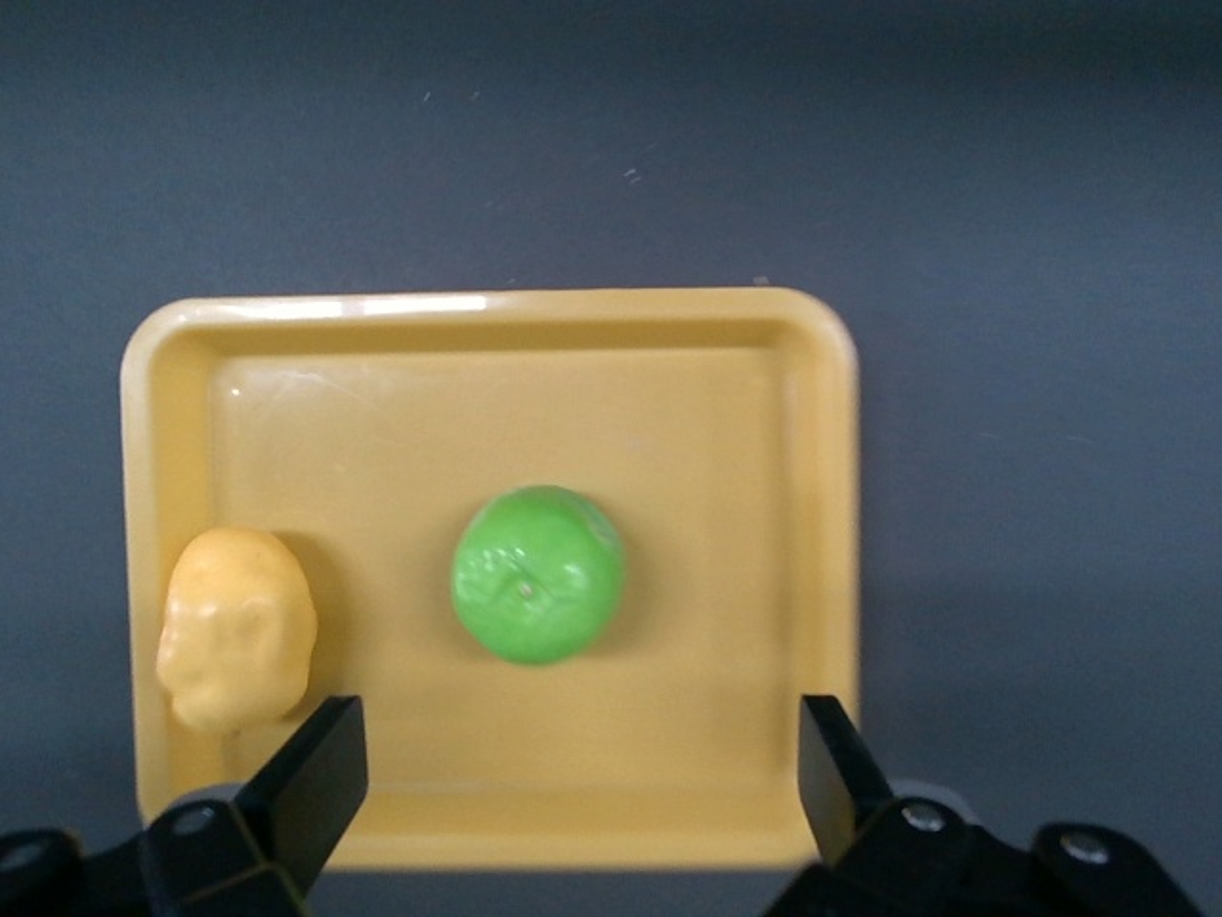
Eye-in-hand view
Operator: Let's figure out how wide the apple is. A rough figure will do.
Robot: It measures about 72 mm.
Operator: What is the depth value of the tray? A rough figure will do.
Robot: It's 357 mm away.
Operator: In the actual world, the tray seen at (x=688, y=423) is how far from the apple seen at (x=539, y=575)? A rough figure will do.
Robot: About 108 mm apart.
